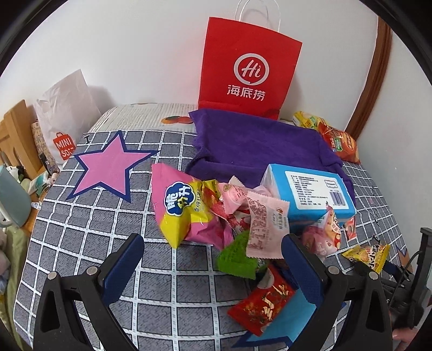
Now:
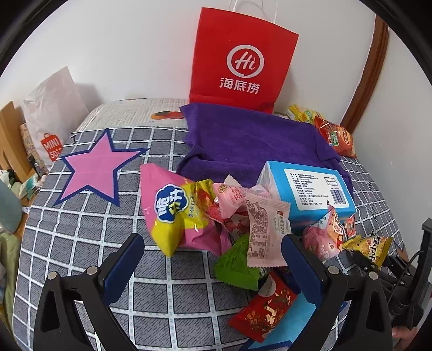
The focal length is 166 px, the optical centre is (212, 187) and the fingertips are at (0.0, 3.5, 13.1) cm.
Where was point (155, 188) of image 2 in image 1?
[165, 184]
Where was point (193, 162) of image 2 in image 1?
[200, 164]
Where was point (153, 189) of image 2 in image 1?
[163, 186]
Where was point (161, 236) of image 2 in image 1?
[169, 229]
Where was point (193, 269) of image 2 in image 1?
[197, 261]
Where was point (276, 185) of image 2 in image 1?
[277, 185]
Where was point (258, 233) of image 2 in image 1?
[257, 227]
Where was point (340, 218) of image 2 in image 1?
[339, 219]
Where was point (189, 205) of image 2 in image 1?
[196, 200]
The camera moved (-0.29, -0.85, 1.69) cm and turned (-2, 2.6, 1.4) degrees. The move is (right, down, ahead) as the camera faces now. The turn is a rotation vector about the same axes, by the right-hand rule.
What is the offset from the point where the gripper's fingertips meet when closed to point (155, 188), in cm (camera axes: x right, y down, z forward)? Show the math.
Match in image 1: (165, 184)
Lens distortion: small
Without the rotation = (165, 184) rotated by (2, -2.6, -1.4) degrees = (157, 179)
Parallax in y = 179 - 188 = -9 px, too small to triangulate
Depth ≈ 16.1 cm
Right of the camera ≈ -5.7 cm
Down from the camera ≈ 0.0 cm
Offset = (right, down, depth) - fingertips = (-5.7, 0.0, 16.1) - (0.0, 3.5, 13.1) = (-5.7, -3.5, 3.0) cm
Would the fingertips close on that exact spot? no
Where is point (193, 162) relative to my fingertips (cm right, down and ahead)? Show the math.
Match in image 1: (200, 164)
Lens distortion: small
Without the rotation = (200, 164) rotated by (2, -2.6, -1.4) degrees = (192, 158)
Parallax in y = 158 - 162 = -4 px, too small to triangulate
Depth ≈ 21.7 cm
Right of the camera = (x - centre x) * depth / focal length = (193 - 212) * 21.7 / 166 = -2.5 cm
Down from the camera = (y - centre y) * depth / focal length = (162 - 187) * 21.7 / 166 = -3.3 cm
Offset = (right, down, depth) - fingertips = (-2.5, -3.3, 21.7) - (0.0, 3.5, 13.1) = (-2.5, -6.8, 8.6) cm
Would the fingertips close on that exact spot? no
